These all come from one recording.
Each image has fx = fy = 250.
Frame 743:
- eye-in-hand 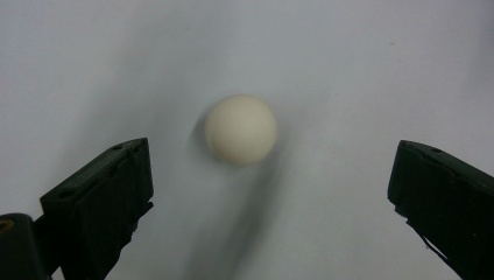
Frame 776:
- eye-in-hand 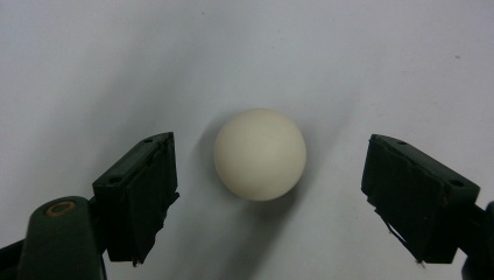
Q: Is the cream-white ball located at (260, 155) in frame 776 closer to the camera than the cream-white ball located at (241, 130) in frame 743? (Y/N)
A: Y
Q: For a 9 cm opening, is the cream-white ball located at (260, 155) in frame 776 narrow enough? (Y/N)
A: Y
